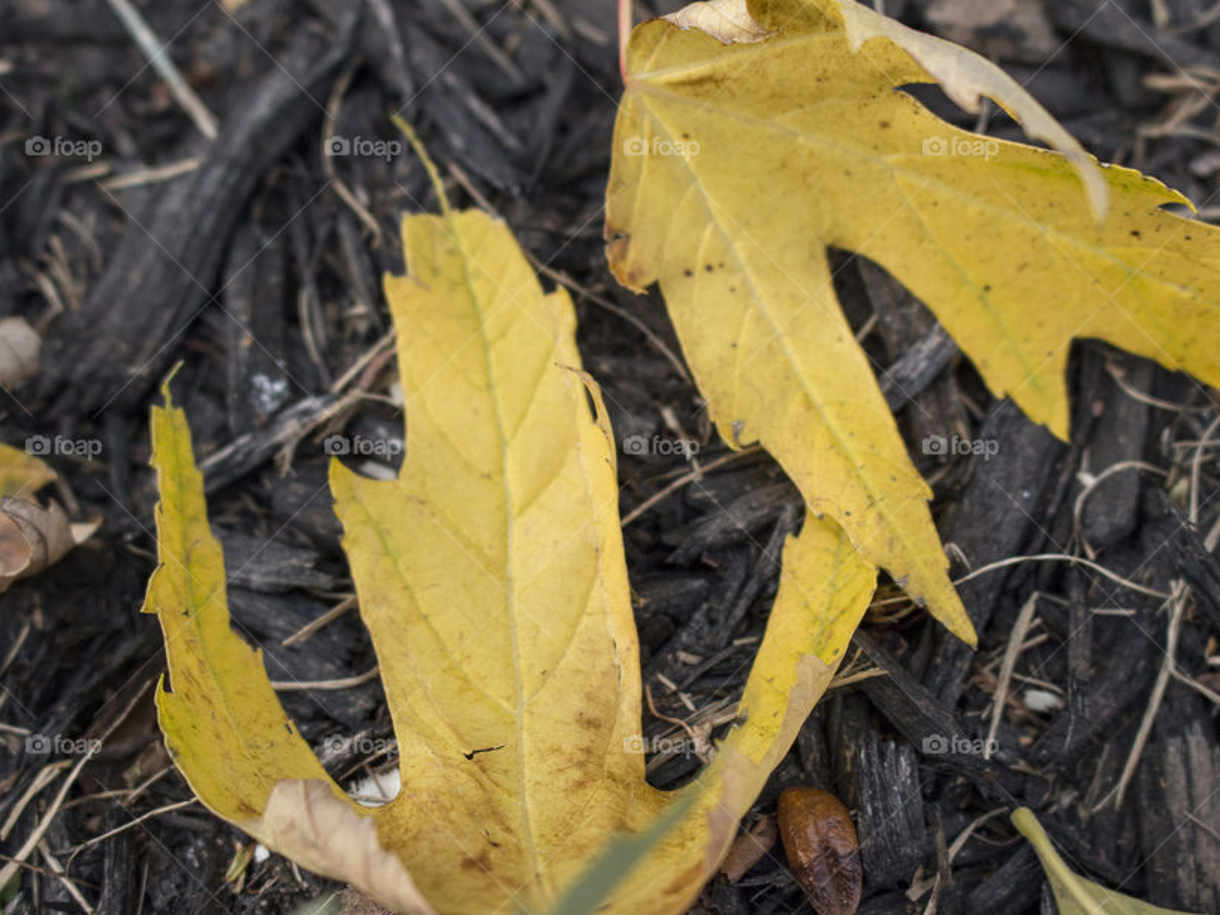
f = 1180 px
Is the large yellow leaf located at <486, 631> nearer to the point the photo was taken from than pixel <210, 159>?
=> yes
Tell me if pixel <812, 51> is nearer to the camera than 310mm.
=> yes
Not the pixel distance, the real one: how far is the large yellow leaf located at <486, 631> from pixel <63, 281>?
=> 98mm
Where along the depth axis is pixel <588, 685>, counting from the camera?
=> 120mm
